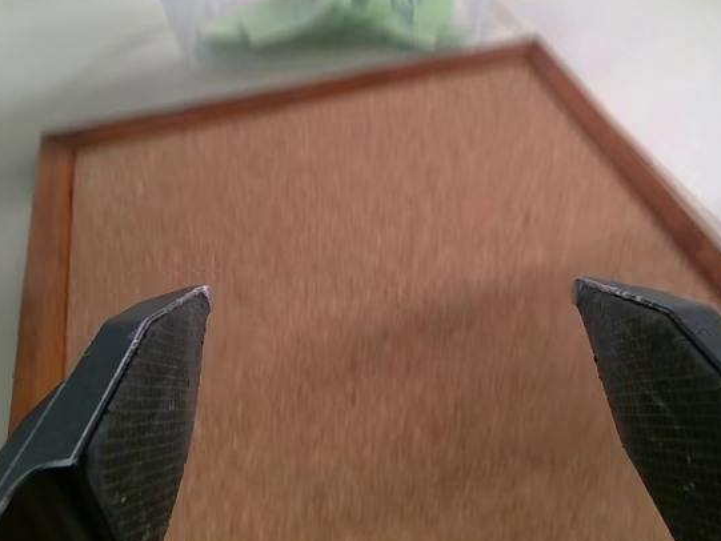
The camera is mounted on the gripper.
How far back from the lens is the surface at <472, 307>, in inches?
Estimated at 8.4 inches.

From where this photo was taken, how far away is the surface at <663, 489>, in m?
It's 0.077 meters away.

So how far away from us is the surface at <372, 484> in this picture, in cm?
Roughly 17.1 centimeters from the viewpoint.

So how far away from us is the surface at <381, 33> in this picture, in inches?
Its depth is about 12.9 inches.

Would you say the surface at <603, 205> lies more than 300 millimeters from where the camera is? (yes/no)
No.

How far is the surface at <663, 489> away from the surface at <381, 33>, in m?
roughly 0.309 meters

